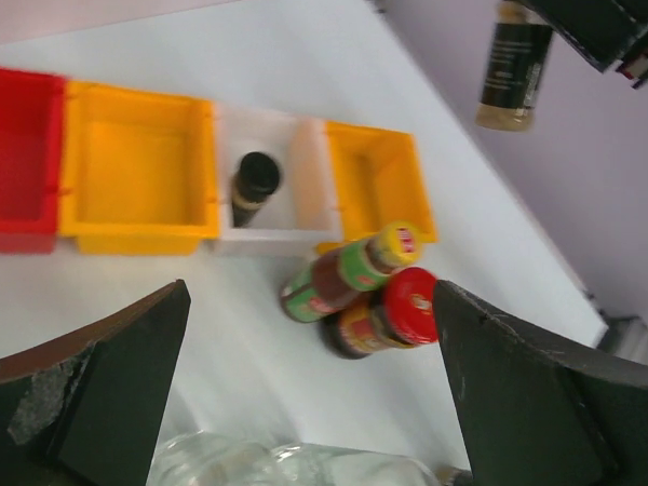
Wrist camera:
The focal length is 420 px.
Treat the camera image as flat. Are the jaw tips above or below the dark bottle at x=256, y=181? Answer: below
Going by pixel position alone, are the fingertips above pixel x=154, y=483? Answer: yes
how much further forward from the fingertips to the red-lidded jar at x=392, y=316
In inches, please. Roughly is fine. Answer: 3
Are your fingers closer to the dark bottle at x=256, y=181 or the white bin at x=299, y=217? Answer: dark bottle
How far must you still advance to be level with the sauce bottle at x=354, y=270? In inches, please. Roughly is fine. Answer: 4
